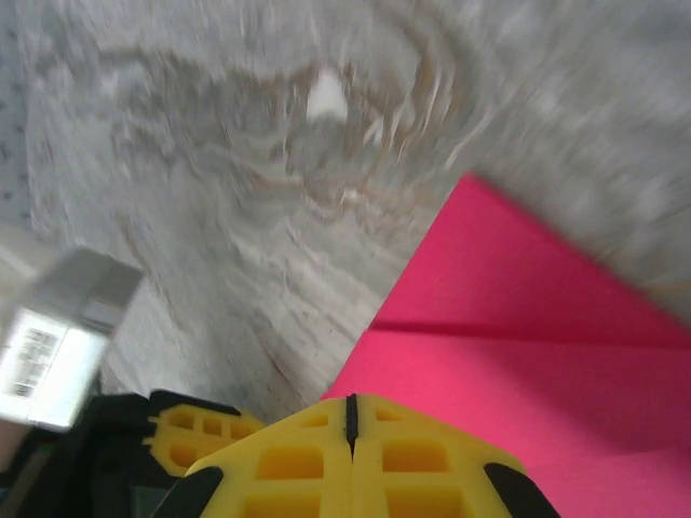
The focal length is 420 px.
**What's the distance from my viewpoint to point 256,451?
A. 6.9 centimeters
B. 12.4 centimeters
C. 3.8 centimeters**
A

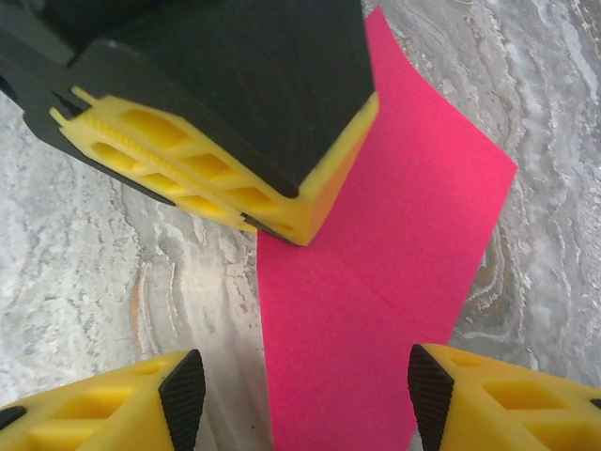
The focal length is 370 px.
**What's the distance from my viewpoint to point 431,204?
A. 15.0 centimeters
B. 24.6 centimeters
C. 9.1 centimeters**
A

